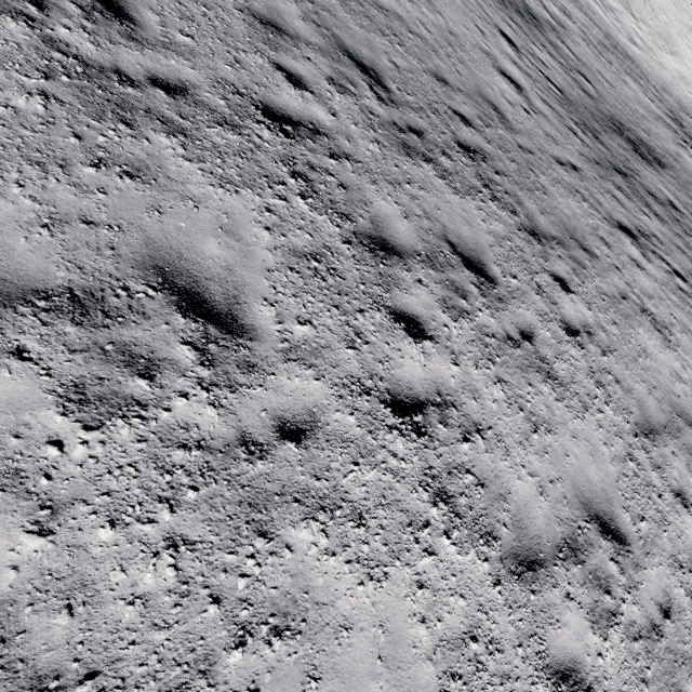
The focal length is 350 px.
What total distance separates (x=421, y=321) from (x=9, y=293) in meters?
3.91

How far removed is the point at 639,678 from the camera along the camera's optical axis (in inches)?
161

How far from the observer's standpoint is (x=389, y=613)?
2973mm

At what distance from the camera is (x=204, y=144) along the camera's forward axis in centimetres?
387

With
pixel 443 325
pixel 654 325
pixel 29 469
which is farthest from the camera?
pixel 654 325

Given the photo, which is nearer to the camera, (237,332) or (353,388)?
(237,332)

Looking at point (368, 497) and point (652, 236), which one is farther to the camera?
point (652, 236)

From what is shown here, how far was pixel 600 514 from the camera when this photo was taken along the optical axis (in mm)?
4742

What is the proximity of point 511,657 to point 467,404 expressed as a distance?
249 cm

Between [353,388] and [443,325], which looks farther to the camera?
[443,325]

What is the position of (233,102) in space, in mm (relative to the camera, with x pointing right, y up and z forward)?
(-1416, 3055, 4336)

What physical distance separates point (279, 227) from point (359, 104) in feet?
11.0

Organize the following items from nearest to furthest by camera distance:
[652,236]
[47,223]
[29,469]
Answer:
[29,469]
[47,223]
[652,236]

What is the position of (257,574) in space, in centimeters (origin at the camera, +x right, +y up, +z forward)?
(-67, -174, 263)

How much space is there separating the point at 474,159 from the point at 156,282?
6.54 metres

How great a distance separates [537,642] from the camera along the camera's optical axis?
358 cm

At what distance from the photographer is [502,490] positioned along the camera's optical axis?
4047mm

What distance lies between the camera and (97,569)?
7.30 ft

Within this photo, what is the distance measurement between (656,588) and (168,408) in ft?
22.0

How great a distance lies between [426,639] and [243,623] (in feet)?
5.45

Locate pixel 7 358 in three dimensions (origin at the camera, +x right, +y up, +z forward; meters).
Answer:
(-2.33, -0.09, 2.38)

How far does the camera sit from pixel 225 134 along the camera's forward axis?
160 inches

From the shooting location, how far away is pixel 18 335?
8.06 feet
